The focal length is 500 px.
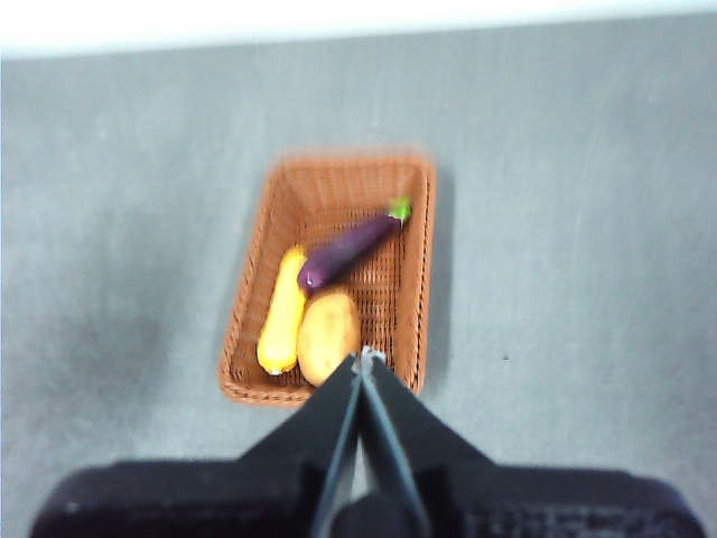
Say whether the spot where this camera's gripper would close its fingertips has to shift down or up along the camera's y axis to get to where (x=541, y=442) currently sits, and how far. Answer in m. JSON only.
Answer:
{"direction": "down", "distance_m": 0.134}

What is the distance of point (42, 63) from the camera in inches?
34.07

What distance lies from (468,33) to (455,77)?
95 millimetres

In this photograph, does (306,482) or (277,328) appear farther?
(277,328)

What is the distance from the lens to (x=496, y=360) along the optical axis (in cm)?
50.7

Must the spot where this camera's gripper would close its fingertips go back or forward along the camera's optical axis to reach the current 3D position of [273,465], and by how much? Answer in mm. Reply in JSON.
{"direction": "back", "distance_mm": 76}

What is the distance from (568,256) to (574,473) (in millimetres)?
534

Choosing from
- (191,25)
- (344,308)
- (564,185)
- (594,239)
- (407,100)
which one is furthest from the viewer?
(191,25)

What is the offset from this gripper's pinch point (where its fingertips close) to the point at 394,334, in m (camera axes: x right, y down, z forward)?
(0.028, 0.043, 0.386)

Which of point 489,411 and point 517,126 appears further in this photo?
point 517,126

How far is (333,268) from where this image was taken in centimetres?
50.1

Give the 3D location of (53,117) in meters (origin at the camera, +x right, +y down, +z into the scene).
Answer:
(-0.489, -0.234, 0.789)

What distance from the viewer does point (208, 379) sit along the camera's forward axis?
1.759 feet

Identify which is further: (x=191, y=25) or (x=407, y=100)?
(x=191, y=25)

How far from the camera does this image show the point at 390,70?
0.742 metres

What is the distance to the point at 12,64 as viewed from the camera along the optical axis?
87.8cm

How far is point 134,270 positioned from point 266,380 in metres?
0.248

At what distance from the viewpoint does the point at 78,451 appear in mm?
516

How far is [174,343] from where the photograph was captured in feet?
1.845

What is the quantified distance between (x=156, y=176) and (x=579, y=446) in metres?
0.608

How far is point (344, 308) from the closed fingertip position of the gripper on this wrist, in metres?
0.348

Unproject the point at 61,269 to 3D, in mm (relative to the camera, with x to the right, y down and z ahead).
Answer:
(-383, 3, 635)

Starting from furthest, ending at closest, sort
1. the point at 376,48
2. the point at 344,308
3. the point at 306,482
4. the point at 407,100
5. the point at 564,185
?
1. the point at 376,48
2. the point at 407,100
3. the point at 564,185
4. the point at 344,308
5. the point at 306,482

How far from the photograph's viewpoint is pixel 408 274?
1.725 feet

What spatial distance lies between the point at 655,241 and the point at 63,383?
0.662m

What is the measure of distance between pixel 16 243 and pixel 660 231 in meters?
0.789

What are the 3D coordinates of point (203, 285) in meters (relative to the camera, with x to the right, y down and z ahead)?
(-0.193, 0.021, 0.596)
